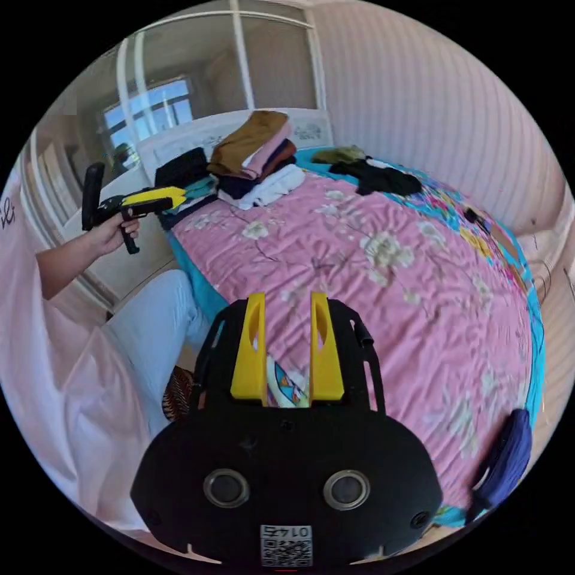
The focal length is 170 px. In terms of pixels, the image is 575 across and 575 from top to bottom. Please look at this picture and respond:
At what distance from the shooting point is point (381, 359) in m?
0.231

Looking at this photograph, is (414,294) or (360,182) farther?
(360,182)

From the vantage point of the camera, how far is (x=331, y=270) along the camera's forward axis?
1.158 feet

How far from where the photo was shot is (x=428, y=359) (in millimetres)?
211

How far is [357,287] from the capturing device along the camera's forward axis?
31.7cm

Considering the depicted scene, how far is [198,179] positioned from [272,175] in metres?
0.315

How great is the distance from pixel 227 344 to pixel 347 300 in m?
0.266

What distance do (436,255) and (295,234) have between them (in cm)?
40.6

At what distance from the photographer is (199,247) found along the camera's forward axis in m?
0.458

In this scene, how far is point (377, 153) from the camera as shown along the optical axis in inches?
43.24

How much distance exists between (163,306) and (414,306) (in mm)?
549

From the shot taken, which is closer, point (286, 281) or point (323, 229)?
point (286, 281)

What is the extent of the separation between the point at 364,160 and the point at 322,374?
52.89 inches

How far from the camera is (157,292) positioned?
13.58 inches

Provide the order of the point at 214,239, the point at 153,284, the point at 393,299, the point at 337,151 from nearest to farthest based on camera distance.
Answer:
the point at 393,299
the point at 153,284
the point at 214,239
the point at 337,151

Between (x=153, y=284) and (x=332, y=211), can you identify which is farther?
(x=332, y=211)

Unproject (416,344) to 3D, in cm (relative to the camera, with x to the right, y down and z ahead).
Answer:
(21.8, 8.6, 23.1)

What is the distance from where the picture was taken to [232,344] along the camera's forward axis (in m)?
0.078

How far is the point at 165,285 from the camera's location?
37.0 centimetres

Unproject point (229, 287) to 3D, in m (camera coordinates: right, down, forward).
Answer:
(-0.129, -0.014, 0.353)

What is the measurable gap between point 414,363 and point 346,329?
23.4cm

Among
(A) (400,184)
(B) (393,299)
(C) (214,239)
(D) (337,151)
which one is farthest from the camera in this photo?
(D) (337,151)

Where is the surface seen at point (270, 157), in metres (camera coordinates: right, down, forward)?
(-0.063, -0.465, 0.463)
